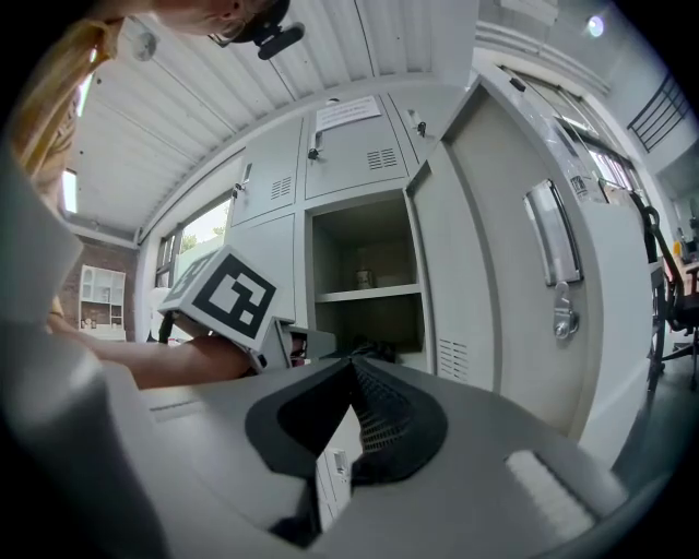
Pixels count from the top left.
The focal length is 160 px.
Tell me the distance between the camera and the surface at (482, 358). Give it in millimeters. Tell me briefly. -> The camera depth at the surface at (482, 358) is 157 mm.
What's the 3D distance the surface at (478, 295) to the surface at (482, 358)? Give it in millimeters. Answer in a sentence. -> The surface at (478, 295) and the surface at (482, 358) sit about 78 mm from each other.
Is it the case that the surface at (478, 295) lies farther from the camera than the surface at (255, 239)? (Y/N) -> N
How much distance separates the camera from the surface at (305, 271)? Give it in millimeters. Answer in a sentence. -> In camera coordinates, the surface at (305, 271) has a depth of 358 mm.
Along the viewing direction, how far away is the surface at (451, 304)? Give it in millimeters. Answer in a sentence. -> The distance from the camera to the surface at (451, 304) is 228 mm.
Report the depth value at the surface at (348, 180). Give it in millimeters. Answer in a sentence. -> The distance between the lens and the surface at (348, 180) is 357 mm.
What distance is the surface at (375, 133) from the camera at? Give it in millimeters. Answer in a sentence. -> Measured from the camera, the surface at (375, 133) is 357 mm away.
how far apart the surface at (305, 271) and the surface at (348, 180)
Give it in millimeters. Answer in a sentence. -> The direct distance between the surface at (305, 271) and the surface at (348, 180) works out to 237 mm.
